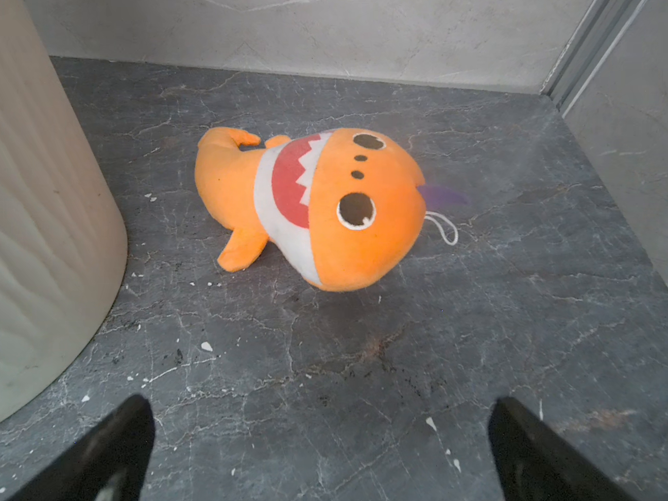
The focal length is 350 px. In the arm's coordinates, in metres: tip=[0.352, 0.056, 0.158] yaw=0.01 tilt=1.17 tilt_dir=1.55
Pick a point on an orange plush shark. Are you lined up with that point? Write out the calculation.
Orange plush shark: pixel (322, 194)
Spot straight below the gripper: (301, 473)
Offset right in the picture: about 0.005 m
Offset up in the picture: about 0.128 m
Picture right, in the arm's axes = (cos(yaw), sin(yaw)) = (cos(0.01), sin(0.01)) = (1.000, 0.010)
Picture up, in the arm's axes = (-sin(yaw), cos(yaw)) = (-0.010, 1.000)
Move = offset right * picture right + offset up * picture up = 0.005 * (1.000, 0.010) + 0.128 * (-0.010, 1.000) = (0.004, 0.128) m
Target = tip + move = (0.352, 0.056) + (0.004, 0.128) = (0.356, 0.184) m
Distance to move = sqrt(0.004^2 + 0.128^2) = 0.128 m
Lined up (within 0.02 m)? 0.128 >= 0.02, so no
